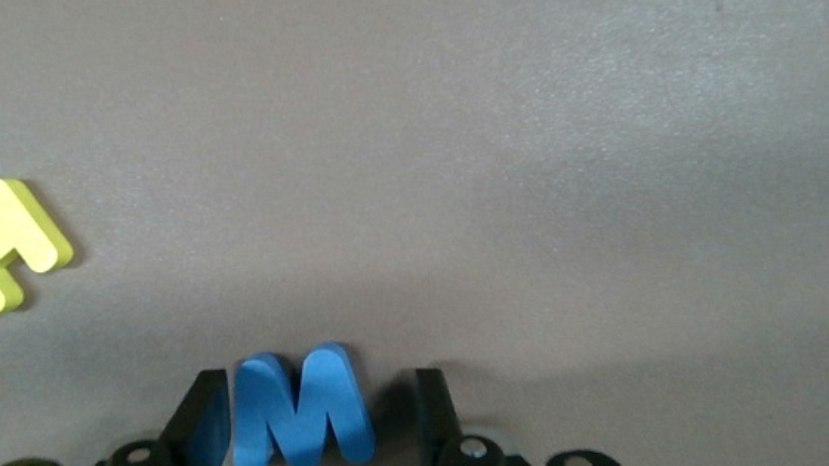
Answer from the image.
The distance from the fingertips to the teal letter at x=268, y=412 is 0.017 meters.
